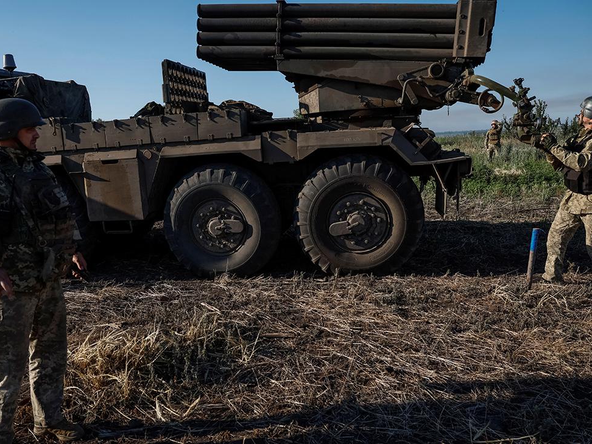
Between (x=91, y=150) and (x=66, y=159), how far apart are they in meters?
0.27

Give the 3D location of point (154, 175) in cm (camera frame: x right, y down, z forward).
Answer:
(-153, -50, 540)

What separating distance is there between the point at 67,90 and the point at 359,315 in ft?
16.7

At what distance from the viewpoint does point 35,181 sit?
2.56m

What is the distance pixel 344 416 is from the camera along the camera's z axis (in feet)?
9.65

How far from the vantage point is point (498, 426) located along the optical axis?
9.31 feet

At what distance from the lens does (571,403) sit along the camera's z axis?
9.96 ft

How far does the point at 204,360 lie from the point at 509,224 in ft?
19.5

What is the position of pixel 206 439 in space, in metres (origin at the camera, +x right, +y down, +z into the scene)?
(-0.49, 1.20, 2.77)

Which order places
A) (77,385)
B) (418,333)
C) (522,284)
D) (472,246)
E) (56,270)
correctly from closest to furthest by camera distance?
(56,270), (77,385), (418,333), (522,284), (472,246)

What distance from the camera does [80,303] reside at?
4686mm

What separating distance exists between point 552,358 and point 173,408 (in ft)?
8.47

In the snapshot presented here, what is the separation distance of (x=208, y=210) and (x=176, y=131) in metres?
0.90

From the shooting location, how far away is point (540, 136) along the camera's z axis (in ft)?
15.9

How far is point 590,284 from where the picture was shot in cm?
499

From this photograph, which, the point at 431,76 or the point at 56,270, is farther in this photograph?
the point at 431,76

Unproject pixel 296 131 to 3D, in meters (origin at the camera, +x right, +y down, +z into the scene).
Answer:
(0.01, -0.94, 5.29)

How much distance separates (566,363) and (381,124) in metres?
3.17

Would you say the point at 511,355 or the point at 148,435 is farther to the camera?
the point at 511,355

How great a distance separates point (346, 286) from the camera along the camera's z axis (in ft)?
16.6

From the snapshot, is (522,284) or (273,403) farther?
(522,284)

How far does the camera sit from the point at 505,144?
19791 millimetres

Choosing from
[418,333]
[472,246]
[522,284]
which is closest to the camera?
[418,333]
